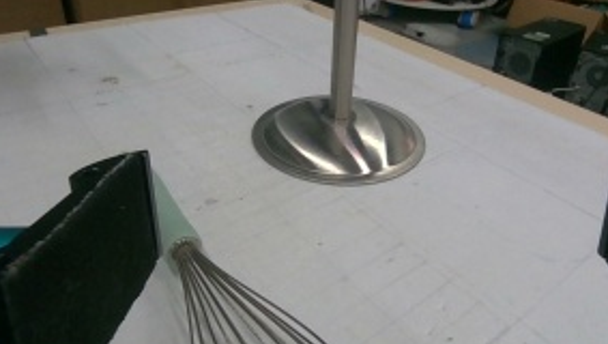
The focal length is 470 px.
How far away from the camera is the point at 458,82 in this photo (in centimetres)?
50.4

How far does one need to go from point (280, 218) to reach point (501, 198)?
0.520 feet

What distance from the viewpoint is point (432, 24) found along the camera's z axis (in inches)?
111.61

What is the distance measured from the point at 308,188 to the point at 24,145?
0.753 feet

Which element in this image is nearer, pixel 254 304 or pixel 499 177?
pixel 254 304

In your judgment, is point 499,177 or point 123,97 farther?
point 123,97

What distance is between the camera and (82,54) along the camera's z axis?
1.780 ft

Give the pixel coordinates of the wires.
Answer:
[250, 342]

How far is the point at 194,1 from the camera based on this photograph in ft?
6.622

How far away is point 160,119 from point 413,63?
0.303m

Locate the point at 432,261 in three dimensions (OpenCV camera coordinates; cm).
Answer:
(7.7, 5.3, 27.6)

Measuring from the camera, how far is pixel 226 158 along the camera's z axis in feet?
1.206

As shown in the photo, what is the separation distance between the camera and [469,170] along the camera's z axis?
358 millimetres

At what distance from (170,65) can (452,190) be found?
34.4 cm

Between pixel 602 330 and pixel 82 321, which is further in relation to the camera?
pixel 602 330

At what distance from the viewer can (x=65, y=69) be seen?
19.77 inches

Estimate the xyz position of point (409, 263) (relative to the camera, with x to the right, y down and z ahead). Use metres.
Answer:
(0.062, 0.054, 0.275)

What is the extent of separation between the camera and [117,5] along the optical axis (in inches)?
73.41
